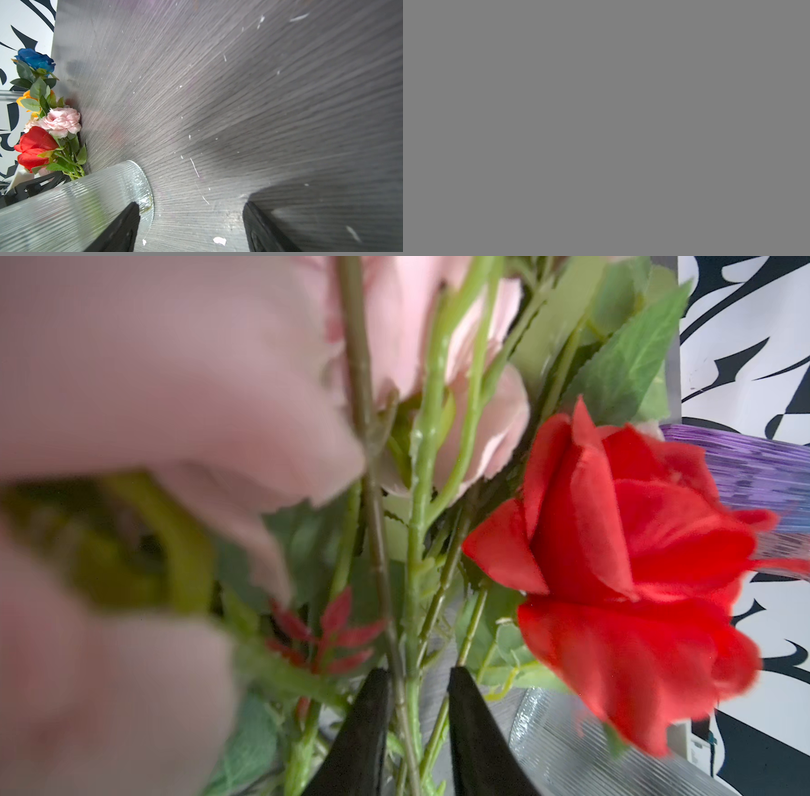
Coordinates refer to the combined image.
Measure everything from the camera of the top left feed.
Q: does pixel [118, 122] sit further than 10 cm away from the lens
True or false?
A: True
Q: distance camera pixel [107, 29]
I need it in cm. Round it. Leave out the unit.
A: 19
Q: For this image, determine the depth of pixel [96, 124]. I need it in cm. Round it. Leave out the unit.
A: 25
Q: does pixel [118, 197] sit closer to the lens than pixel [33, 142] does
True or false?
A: True
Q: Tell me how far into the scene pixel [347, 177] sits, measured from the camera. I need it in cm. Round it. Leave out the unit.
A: 7
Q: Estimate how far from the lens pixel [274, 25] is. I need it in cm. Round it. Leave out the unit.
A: 8
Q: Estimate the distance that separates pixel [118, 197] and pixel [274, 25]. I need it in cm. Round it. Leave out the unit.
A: 19
